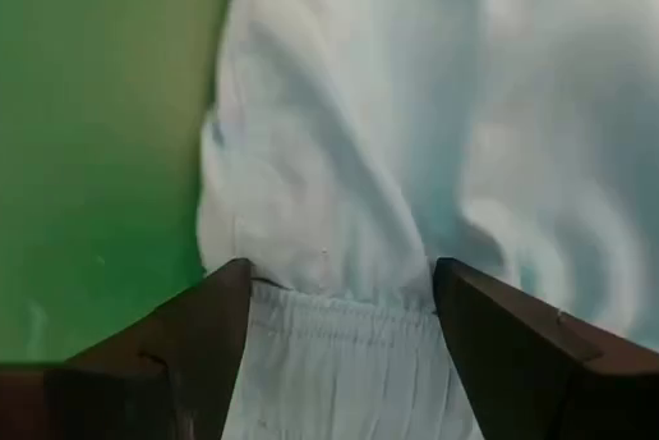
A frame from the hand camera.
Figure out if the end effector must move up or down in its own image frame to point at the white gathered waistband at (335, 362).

down

